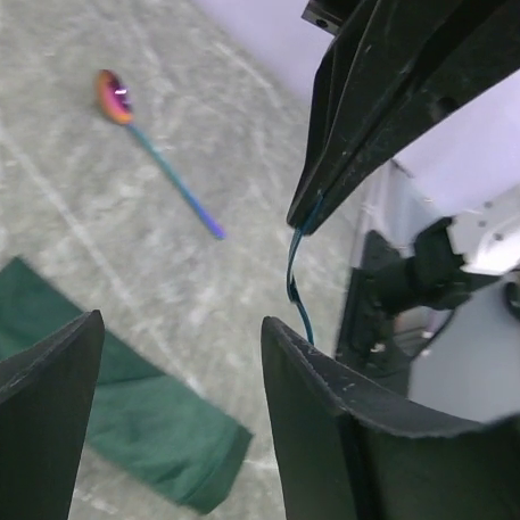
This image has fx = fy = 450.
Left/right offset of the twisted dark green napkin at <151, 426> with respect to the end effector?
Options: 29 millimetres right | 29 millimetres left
29 millimetres left
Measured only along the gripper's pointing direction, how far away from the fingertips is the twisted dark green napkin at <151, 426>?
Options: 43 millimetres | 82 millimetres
43 millimetres
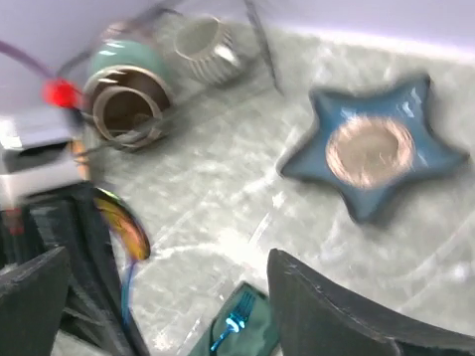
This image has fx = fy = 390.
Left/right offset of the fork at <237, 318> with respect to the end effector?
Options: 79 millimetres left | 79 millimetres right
79 millimetres right
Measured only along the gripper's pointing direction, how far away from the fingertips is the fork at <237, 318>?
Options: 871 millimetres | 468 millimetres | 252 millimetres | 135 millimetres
135 millimetres
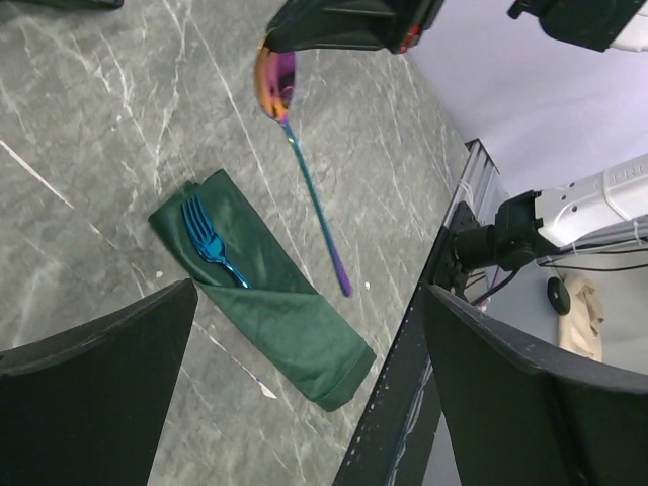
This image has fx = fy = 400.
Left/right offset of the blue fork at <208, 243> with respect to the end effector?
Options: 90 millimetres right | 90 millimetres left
90 millimetres left
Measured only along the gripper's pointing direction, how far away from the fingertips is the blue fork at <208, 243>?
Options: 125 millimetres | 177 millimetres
125 millimetres
